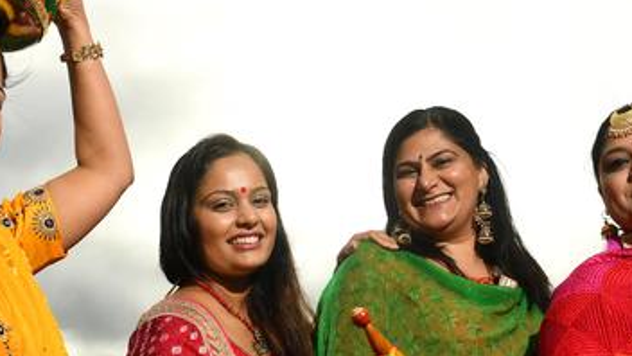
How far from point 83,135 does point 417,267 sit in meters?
1.51

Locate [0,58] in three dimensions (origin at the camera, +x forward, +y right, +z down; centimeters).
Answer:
(334, -104, -39)

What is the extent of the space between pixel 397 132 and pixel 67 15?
1.63 metres

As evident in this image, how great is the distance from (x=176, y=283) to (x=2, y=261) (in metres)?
1.32

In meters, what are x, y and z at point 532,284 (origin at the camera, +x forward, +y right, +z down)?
(4.59, 0.98, 0.48)

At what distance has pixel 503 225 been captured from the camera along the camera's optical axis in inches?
191

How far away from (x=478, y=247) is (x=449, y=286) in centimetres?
48

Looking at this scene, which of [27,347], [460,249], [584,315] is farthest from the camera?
[460,249]

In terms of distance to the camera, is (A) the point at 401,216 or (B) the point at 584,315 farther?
(A) the point at 401,216

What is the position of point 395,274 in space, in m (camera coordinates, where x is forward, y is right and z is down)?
(4.29, 0.34, 0.41)

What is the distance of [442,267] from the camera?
4.48 m

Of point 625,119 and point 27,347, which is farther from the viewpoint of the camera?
point 625,119

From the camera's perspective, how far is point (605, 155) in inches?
174

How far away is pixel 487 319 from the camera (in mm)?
4241

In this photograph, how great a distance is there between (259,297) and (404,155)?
3.04 feet

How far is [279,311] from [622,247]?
149 centimetres

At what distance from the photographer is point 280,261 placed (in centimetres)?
461

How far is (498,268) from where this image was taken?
469cm

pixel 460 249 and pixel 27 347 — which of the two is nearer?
pixel 27 347

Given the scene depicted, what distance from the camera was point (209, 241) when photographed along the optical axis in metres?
4.36

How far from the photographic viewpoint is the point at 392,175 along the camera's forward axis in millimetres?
4735

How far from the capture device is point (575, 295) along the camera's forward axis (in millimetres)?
3954

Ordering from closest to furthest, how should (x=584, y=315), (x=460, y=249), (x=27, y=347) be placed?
(x=27, y=347) → (x=584, y=315) → (x=460, y=249)
